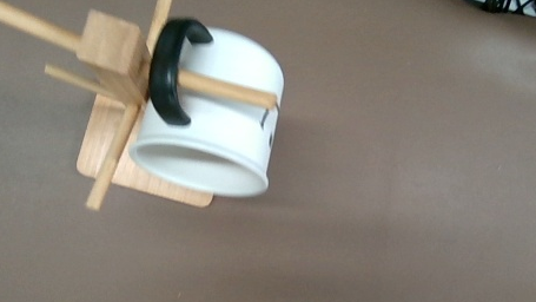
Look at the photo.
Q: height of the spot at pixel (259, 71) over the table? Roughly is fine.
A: 12 inches
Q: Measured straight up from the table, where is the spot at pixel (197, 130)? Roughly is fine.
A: 12 inches
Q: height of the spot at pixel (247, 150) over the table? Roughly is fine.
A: 12 inches
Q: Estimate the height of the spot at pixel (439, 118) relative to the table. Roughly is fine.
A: 0 inches
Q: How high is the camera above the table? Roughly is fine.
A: 23 inches
